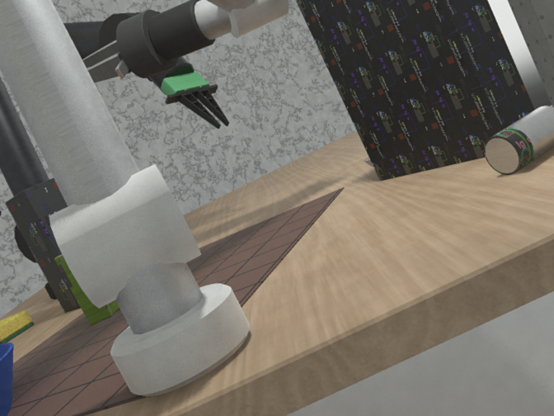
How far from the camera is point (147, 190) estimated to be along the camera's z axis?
0.36 m

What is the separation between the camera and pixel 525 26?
1482 millimetres

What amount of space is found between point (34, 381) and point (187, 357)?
0.28m

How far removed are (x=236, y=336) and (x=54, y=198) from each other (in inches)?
24.16

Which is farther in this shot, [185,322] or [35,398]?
[35,398]

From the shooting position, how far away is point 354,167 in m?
0.95

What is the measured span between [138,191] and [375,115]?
0.38m

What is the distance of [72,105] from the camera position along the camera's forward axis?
36.7 centimetres

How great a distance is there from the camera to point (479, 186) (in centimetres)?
48.0

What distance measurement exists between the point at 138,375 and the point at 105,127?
15.4 cm

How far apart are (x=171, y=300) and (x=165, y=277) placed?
14 mm

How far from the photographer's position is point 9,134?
115.3 centimetres

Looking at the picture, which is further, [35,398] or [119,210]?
[35,398]

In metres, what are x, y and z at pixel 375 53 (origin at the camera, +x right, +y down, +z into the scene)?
(0.103, -0.161, 0.625)

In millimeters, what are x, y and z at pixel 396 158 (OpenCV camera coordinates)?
(135, -56, 675)

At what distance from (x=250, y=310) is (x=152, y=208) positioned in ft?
0.43

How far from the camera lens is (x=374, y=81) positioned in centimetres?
64.6

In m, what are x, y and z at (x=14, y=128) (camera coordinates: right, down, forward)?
(-0.518, -0.157, 1.161)

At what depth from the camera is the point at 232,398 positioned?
0.32 metres

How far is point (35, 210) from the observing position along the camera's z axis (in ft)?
2.83
